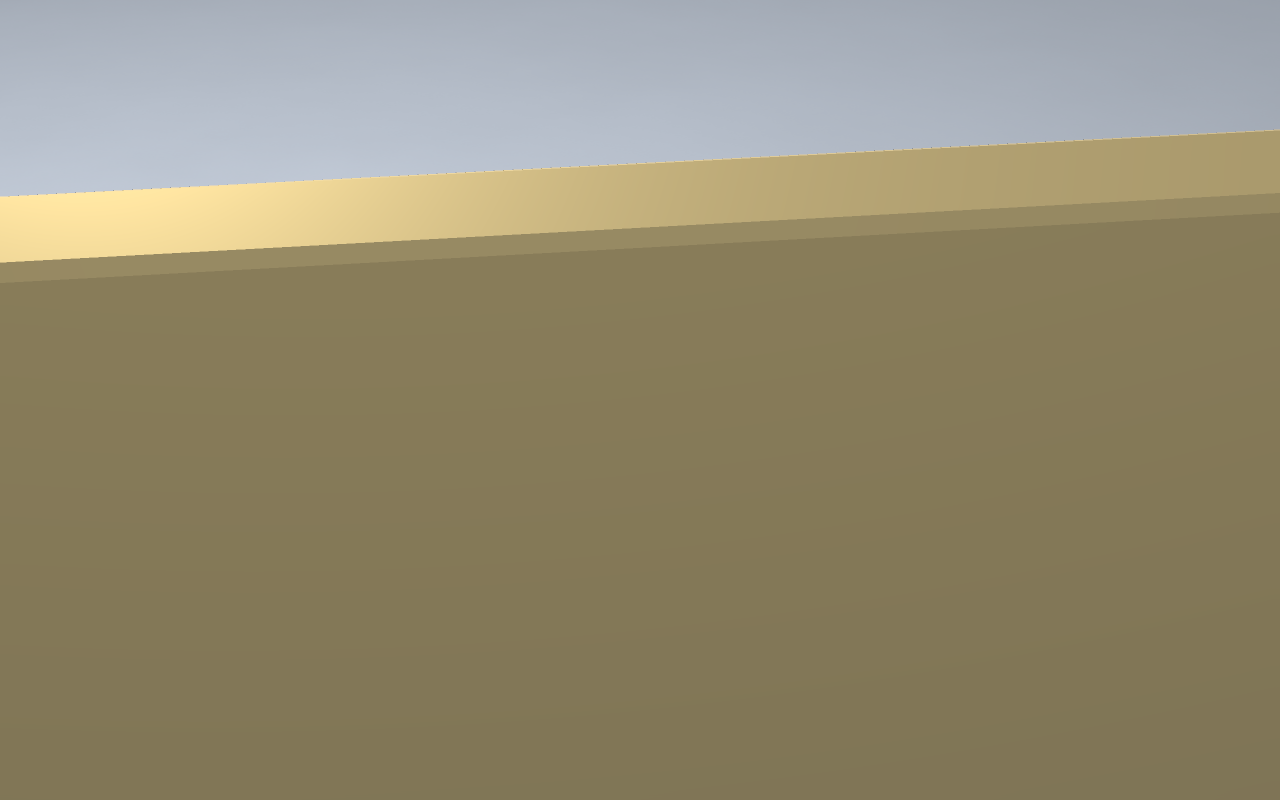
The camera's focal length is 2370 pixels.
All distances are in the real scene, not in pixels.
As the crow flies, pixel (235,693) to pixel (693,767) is 4.6 centimeters.
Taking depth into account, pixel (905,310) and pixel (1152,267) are 1.8 centimeters apart.
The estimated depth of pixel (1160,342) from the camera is 18.1 centimeters.
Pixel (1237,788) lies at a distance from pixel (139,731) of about 11.1 centimeters.
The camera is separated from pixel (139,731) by 21.5 centimeters.
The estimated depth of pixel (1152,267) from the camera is 17.3 centimeters.
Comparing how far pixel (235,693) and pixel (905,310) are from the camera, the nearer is pixel (905,310).
